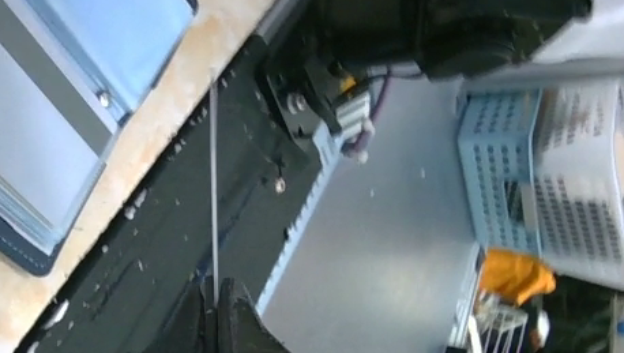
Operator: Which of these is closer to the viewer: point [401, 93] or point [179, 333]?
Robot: Point [179, 333]
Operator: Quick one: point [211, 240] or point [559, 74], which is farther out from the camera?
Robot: Point [559, 74]
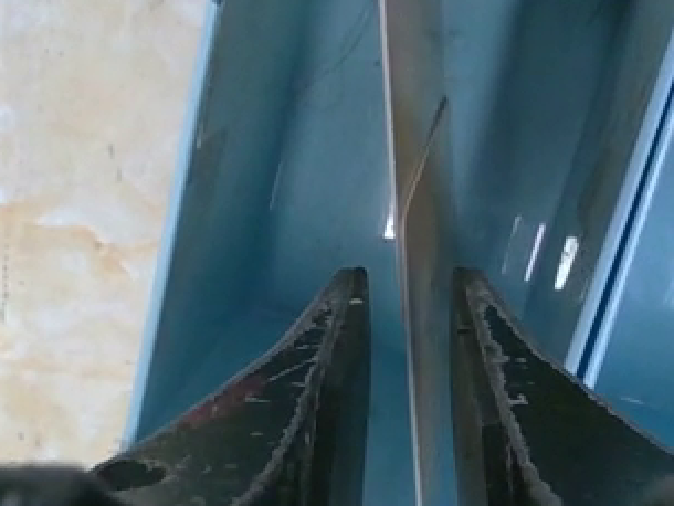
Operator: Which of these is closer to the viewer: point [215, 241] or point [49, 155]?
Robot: Point [215, 241]
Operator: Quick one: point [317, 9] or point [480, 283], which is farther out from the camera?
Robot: Point [317, 9]
